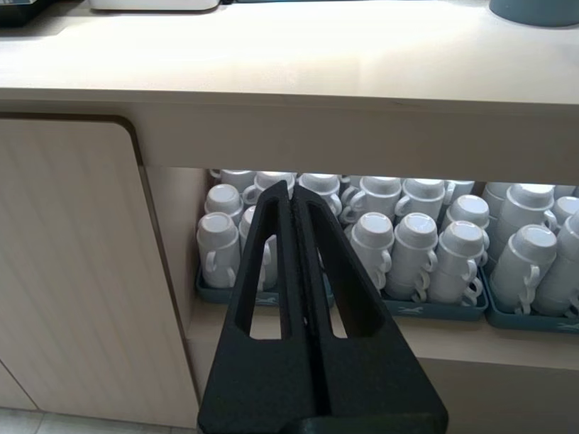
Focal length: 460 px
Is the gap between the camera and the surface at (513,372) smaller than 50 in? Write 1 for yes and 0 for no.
1
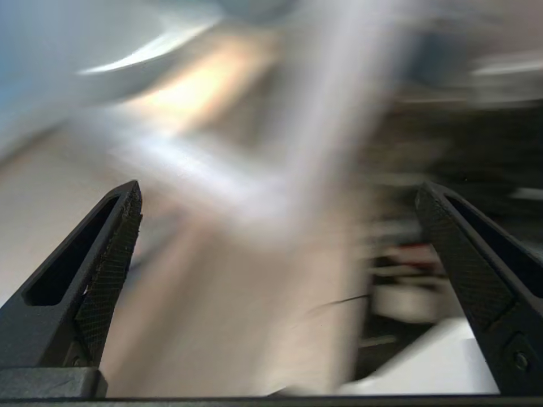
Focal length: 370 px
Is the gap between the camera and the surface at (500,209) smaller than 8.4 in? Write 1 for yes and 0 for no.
0
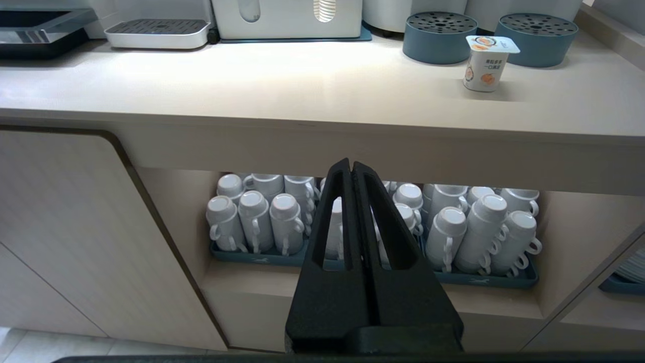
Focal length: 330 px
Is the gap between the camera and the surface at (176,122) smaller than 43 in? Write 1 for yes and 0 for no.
1
